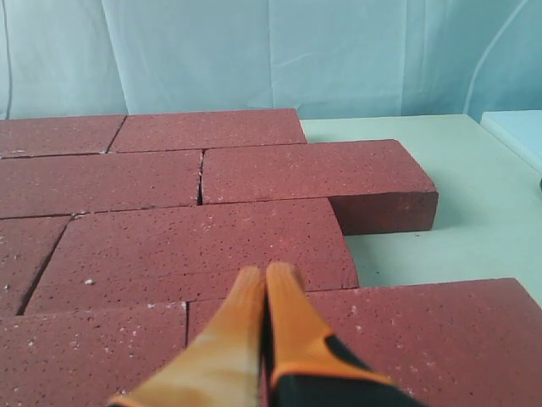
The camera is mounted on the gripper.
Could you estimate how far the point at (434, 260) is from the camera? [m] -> 0.403
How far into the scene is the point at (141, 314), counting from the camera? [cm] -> 28.3
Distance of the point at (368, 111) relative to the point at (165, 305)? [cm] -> 53.7
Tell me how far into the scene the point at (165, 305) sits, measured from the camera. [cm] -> 29.0
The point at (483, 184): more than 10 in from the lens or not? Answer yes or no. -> Yes.
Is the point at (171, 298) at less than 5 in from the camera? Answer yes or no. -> No.
